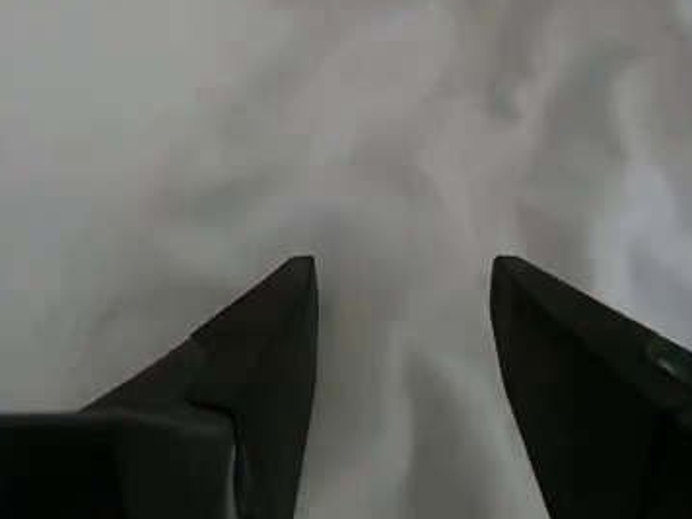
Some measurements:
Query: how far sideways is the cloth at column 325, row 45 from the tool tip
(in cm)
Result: left 1.5 cm
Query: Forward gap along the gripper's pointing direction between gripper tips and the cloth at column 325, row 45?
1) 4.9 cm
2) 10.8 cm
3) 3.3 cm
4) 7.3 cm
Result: 1
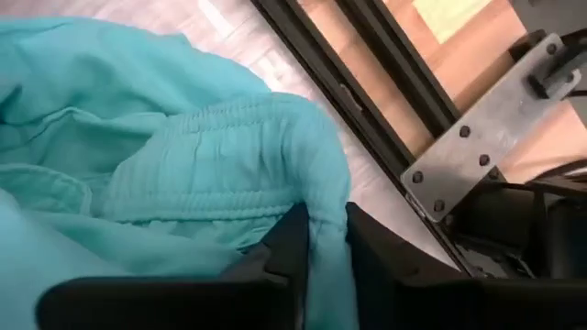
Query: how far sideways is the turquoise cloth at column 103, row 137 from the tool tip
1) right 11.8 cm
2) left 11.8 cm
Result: 2
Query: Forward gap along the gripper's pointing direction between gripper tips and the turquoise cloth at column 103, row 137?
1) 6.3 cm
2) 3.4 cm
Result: 1
